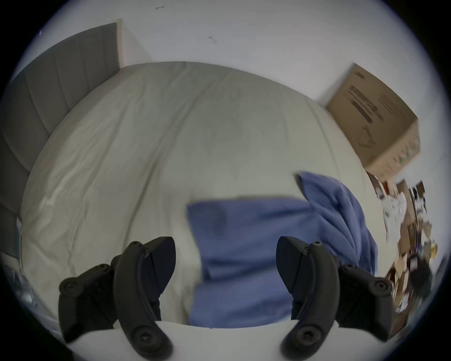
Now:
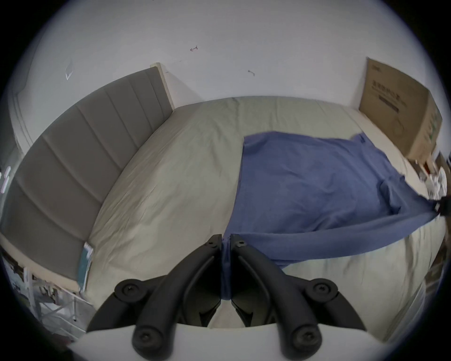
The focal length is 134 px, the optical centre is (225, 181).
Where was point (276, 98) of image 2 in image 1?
[232, 70]
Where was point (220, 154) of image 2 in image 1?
[127, 120]
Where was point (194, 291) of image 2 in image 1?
on the gripper
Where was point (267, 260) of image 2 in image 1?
on the gripper
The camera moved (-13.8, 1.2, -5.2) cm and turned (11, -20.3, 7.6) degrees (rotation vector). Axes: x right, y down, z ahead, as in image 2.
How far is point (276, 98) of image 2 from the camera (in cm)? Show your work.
In image 1: (232, 70)
Lens distortion: too large to triangulate
Depth ≈ 70.1 cm
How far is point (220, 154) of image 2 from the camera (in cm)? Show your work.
In image 1: (127, 120)
Lens distortion: too large to triangulate
Depth ≈ 39.6 cm
